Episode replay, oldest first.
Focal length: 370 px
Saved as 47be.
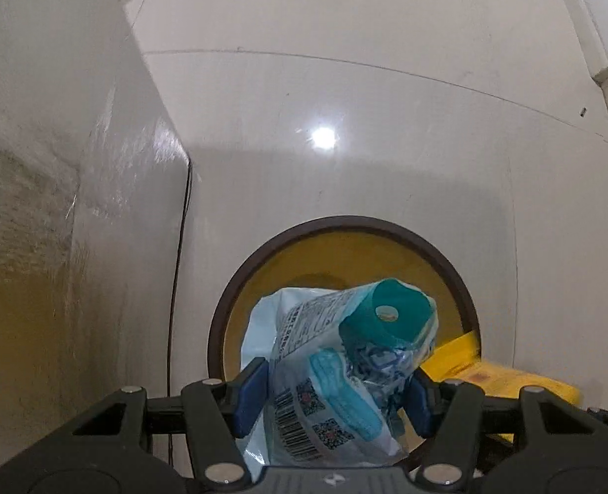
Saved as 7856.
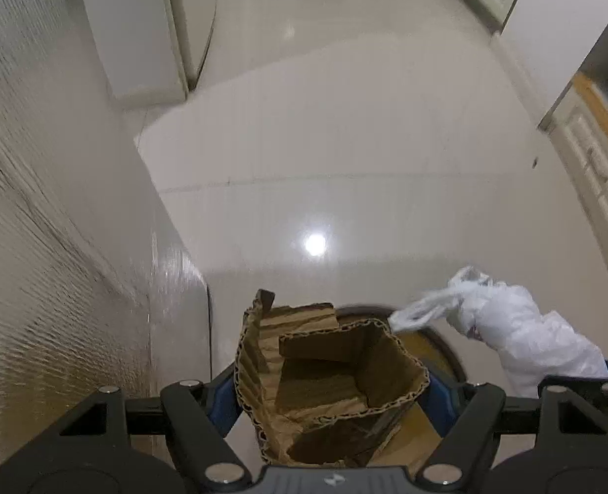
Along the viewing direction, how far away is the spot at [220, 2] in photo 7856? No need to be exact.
1203 mm
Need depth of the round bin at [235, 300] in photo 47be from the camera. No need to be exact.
297 mm
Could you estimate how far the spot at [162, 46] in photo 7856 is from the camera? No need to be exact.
751 mm
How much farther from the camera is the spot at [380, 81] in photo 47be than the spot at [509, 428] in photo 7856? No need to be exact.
553 mm
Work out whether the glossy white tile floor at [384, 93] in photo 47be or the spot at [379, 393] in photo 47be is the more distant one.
the glossy white tile floor at [384, 93] in photo 47be
